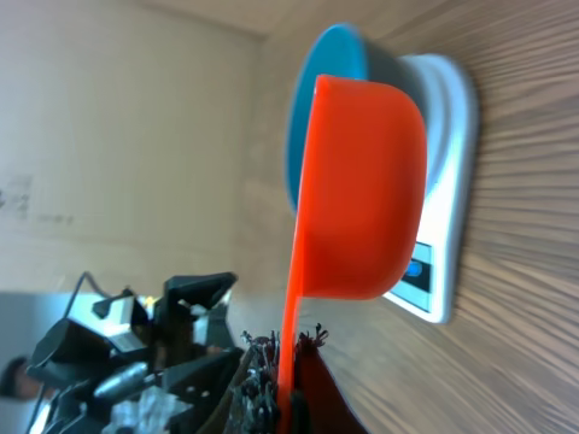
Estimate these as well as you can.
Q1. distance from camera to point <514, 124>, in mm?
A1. roughly 268 mm

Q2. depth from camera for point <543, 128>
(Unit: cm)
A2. roughly 24.6 cm

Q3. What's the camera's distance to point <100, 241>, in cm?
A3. roughly 103.7 cm

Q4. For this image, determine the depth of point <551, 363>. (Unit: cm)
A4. roughly 22.6 cm

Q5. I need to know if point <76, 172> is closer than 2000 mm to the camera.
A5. yep

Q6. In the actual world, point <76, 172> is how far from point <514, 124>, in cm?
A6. roughly 98.2 cm

